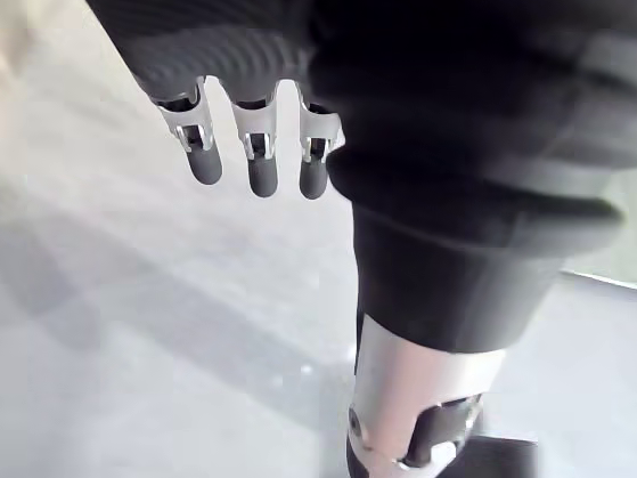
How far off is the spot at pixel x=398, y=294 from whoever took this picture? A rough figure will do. 0.06 m
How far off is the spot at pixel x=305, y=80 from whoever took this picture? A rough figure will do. 0.06 m
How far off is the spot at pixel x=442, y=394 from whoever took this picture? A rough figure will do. 0.07 m
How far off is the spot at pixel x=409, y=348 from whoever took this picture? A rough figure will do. 0.06 m
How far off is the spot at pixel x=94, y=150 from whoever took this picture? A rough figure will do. 0.15 m
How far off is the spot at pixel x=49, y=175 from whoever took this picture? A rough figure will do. 0.14 m
